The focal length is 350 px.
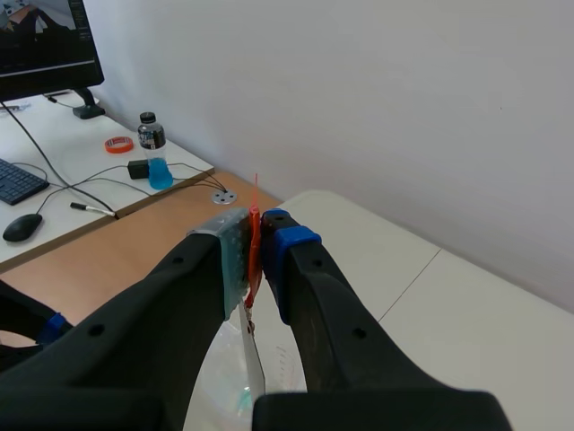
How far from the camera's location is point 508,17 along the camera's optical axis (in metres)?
0.492

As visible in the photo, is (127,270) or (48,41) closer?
(127,270)

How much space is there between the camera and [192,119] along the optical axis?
1177 mm

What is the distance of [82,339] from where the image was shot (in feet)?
0.201

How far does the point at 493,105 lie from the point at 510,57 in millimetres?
73

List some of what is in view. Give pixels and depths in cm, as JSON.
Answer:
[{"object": "bottle", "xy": [154, 148], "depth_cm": 99.1}]

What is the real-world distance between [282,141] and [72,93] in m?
1.289

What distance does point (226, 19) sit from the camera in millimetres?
865

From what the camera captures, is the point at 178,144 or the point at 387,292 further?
the point at 178,144

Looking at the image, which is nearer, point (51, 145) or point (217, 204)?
point (217, 204)

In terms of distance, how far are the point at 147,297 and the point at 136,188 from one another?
108.2cm

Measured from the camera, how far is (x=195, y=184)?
1.109 meters

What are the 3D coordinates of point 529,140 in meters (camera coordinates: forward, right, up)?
(0.541, 0.371, 0.114)

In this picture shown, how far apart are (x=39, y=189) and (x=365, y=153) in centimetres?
93.8

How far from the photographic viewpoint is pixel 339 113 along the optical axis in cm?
76.3

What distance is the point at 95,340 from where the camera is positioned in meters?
0.061

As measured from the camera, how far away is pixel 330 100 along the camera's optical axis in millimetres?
762

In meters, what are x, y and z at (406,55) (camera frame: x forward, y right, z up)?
(0.610, 0.201, 0.277)
